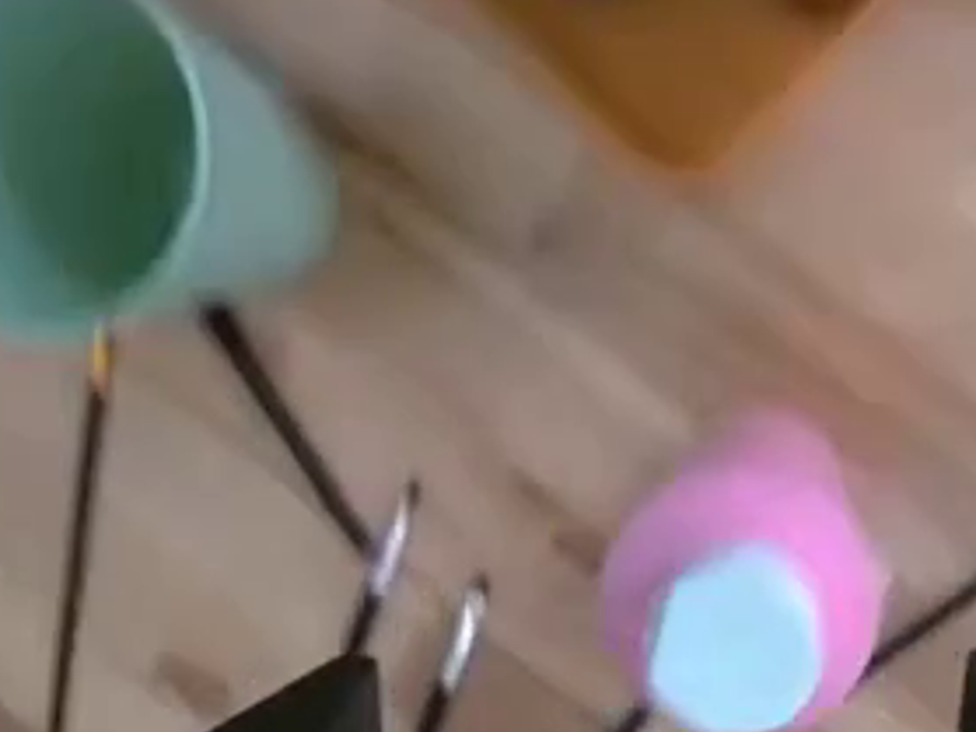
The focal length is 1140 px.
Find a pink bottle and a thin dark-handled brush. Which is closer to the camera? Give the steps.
Pink bottle: pixel (746, 579), depth ≈ 17.0 cm
Thin dark-handled brush: pixel (99, 369), depth ≈ 35.8 cm
Depths: 17.0 < 35.8
Answer: pink bottle
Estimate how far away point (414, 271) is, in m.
0.337
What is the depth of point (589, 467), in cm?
33.8
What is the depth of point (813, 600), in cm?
17.4
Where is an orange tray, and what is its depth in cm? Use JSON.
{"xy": [676, 43], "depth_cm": 31.2}
